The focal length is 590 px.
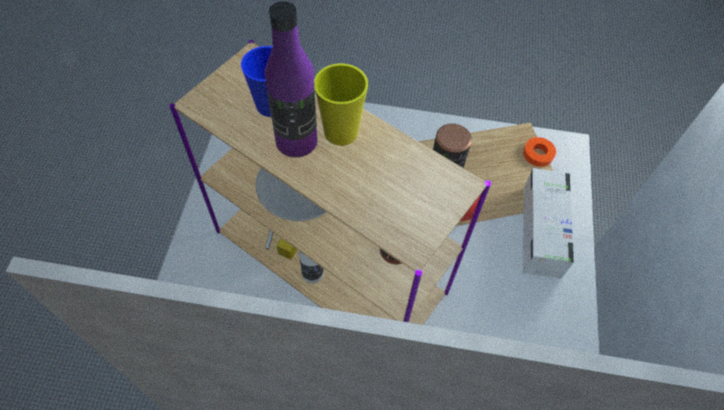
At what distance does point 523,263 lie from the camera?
1.168 meters

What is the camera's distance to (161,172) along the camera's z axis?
6.761ft

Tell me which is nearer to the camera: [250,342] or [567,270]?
[250,342]

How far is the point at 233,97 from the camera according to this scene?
87.9cm

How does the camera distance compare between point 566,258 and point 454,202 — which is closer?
point 454,202

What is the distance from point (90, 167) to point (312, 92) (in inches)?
62.66

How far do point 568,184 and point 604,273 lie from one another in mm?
595

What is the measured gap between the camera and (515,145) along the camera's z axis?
1330mm

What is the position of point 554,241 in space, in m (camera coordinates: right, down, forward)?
(0.365, 0.069, 1.119)

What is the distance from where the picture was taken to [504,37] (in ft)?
8.093

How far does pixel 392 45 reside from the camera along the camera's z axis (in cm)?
242.1

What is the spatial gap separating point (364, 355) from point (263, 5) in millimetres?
2106

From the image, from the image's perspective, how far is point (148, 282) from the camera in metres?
0.698

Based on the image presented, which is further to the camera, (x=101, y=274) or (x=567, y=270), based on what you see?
(x=567, y=270)

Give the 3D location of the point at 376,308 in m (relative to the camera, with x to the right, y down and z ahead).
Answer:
(0.027, 0.196, 1.113)

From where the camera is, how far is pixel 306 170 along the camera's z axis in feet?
2.672

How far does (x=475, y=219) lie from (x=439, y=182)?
112 millimetres
